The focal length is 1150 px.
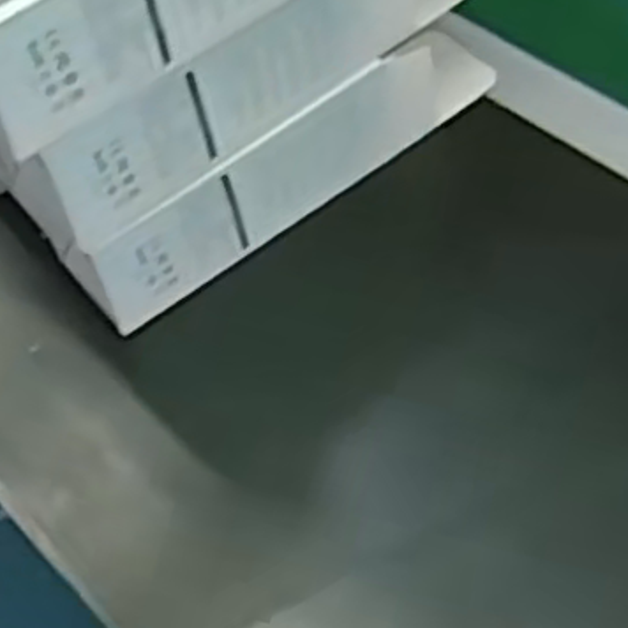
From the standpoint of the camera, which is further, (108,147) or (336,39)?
(336,39)

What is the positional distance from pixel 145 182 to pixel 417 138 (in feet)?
0.535

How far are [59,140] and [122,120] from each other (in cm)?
2.8

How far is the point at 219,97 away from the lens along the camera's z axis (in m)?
0.472

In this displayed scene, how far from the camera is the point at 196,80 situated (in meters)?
0.457

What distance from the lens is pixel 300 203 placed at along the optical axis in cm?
54.2

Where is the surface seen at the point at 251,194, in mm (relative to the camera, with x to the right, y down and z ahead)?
(-28, -54, 516)

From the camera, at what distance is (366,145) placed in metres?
0.554

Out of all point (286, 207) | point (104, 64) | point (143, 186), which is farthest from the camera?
point (286, 207)

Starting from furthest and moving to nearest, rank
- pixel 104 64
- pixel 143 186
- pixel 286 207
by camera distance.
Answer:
pixel 286 207 > pixel 143 186 > pixel 104 64

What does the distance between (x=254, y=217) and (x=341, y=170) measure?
55 millimetres

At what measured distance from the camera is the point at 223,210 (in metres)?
0.509

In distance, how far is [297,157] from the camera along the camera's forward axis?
0.524 m

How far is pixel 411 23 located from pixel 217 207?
12.8 cm

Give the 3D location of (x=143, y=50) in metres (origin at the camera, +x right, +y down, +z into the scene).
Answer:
(-0.065, -0.100, 0.429)

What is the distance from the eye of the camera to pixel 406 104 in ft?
1.823

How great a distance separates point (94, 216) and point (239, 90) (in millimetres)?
80

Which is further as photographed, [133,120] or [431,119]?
[431,119]

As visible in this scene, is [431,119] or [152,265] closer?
[152,265]

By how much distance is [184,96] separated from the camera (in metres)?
0.457

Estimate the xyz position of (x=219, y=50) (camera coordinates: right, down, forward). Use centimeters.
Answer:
(-3.8, -10.7, 45.6)

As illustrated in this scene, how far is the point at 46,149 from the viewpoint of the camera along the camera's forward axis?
1.406 feet

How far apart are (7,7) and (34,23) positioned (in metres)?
0.011
